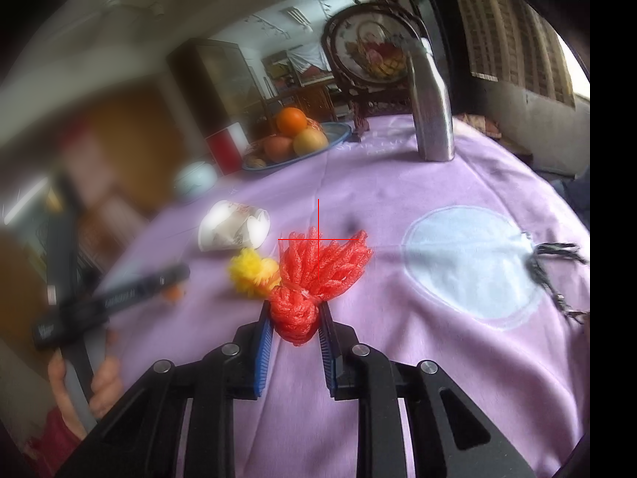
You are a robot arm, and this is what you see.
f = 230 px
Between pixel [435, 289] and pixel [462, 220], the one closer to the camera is pixel [435, 289].
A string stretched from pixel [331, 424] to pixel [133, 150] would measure 245 centimetres.
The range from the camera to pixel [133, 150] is 161 centimetres.
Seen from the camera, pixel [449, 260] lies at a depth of 17 centimetres.
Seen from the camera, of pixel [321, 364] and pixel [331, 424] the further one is pixel [321, 364].
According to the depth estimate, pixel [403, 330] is 14 centimetres from the camera.
